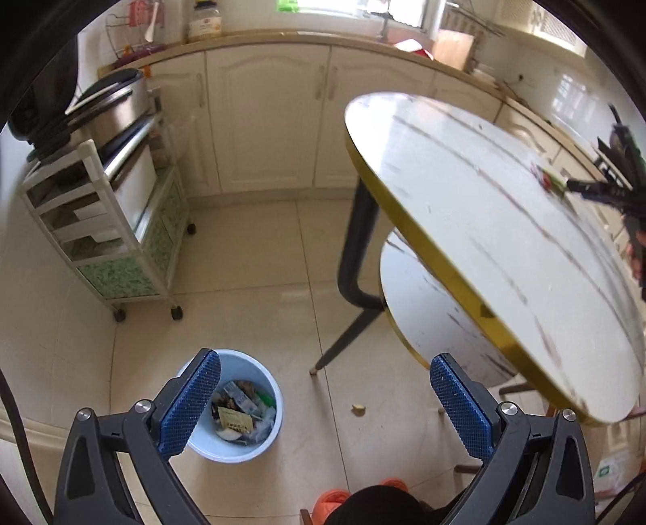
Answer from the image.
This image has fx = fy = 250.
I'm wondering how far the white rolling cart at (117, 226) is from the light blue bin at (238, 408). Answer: ~59 cm
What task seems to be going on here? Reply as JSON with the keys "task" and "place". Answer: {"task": "picking up litter and putting it in a bin", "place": "kitchen"}
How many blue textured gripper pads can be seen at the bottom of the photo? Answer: Two pads.
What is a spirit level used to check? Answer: A spirit level is used to check whether a surface is perfectly horizontal or vertical.
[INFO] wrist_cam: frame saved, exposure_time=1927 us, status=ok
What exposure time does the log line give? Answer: The log line gives an exposure time of 1927 us.
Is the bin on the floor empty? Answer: No, it has trash in it.
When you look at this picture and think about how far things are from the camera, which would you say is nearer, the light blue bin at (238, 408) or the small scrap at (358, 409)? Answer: It's the light blue bin.
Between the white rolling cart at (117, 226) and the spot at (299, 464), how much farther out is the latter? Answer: It's 15 cm farther away.
